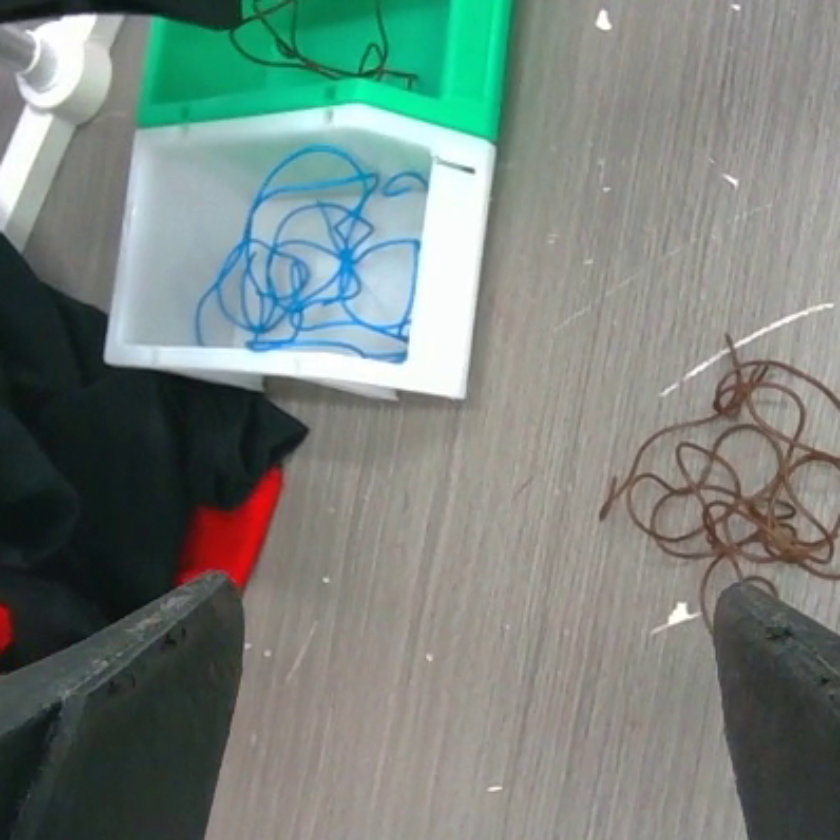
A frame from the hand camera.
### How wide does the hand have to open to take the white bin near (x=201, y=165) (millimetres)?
120 mm.

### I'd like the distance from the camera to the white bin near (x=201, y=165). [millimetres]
466 mm.

